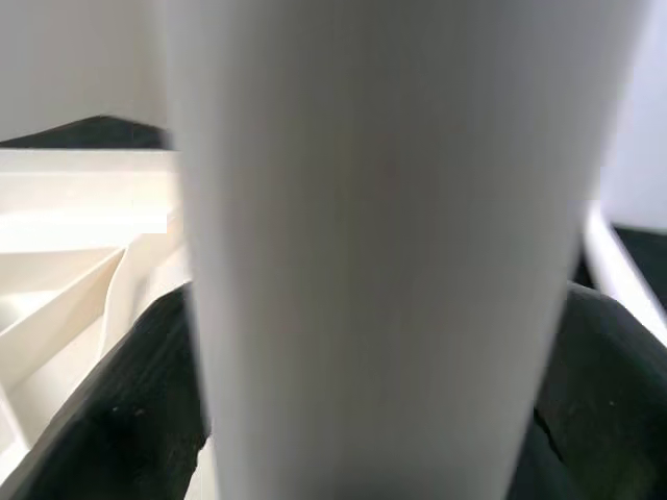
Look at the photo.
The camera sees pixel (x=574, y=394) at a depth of 70 mm.
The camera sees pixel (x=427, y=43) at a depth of 48 mm.
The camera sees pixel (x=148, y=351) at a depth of 64 mm.
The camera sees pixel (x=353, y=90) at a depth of 48 mm.
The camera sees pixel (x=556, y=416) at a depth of 73 mm.
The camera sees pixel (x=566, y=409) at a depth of 71 mm.
